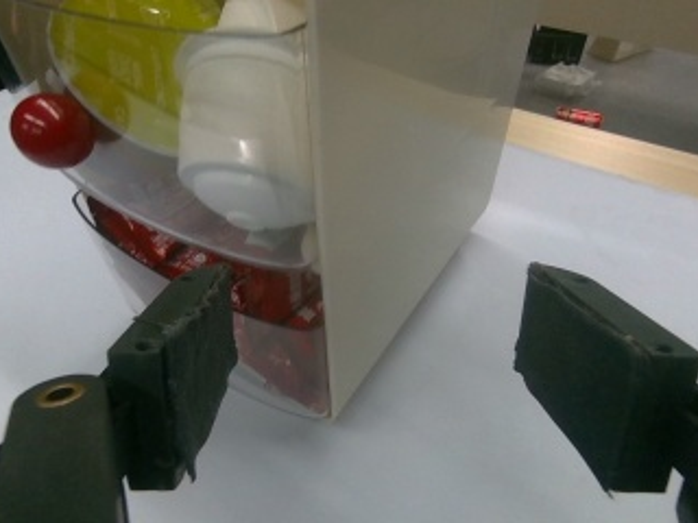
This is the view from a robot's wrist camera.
camera range to point <29, 118>:
104 millimetres
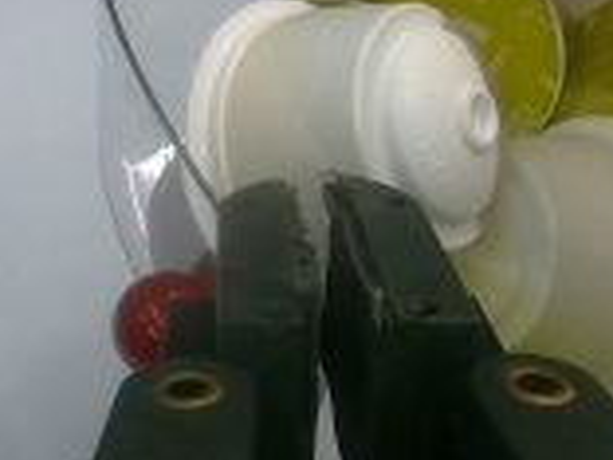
camera range to point <80, 123>:
323 millimetres
